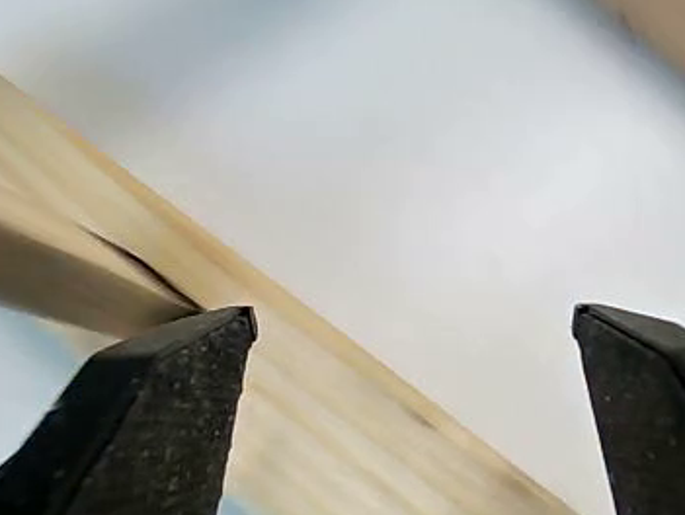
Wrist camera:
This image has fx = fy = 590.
1. Based on this photo, what's the distance between the spot at pixel (615,59) and the spot at pixel (643,110)?
(A) 2.2cm
(B) 6.3cm
(C) 3.7cm
(A) 2.2cm
2. Tell me the distance from the camera to the spot at pixel (184,488).
(A) 7.6cm
(B) 23.1cm
(C) 15.9cm
(D) 11.0cm
(A) 7.6cm
3. Is the spot at pixel (332,449) nearer the camera than the spot at pixel (643,110) is?
(A) Yes
(B) No
(A) Yes
4. Tell me whether the spot at pixel (627,420) is closer to the camera than the spot at pixel (309,496).
(A) Yes
(B) No
(A) Yes
5. How far from the spot at pixel (309,496) is the spot at pixel (332,449)?
1.1cm
6. Please identify which of the spot at pixel (670,410) and the spot at pixel (615,59) is nearest the camera.
(A) the spot at pixel (615,59)
(B) the spot at pixel (670,410)
(B) the spot at pixel (670,410)
